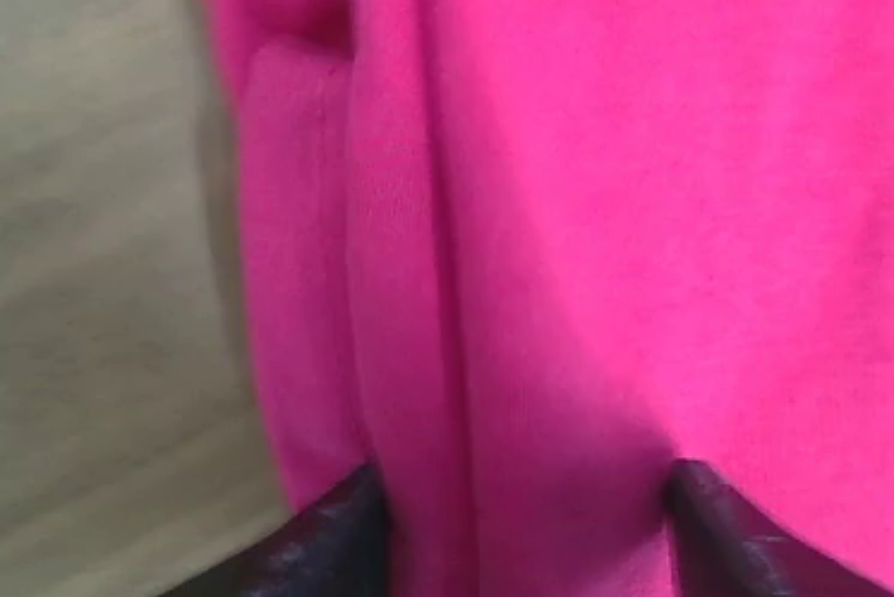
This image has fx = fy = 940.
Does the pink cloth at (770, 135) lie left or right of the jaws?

Pretty sure it's right.

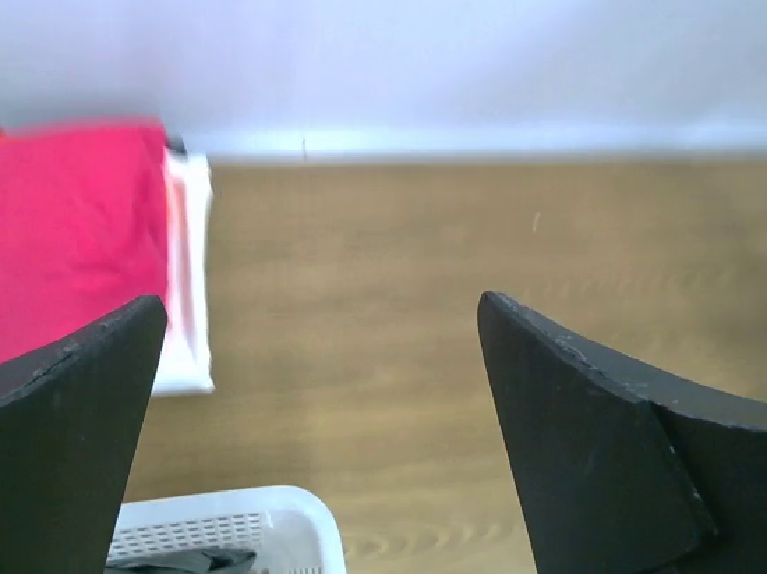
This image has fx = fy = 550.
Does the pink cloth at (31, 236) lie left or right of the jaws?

Pretty sure it's left.

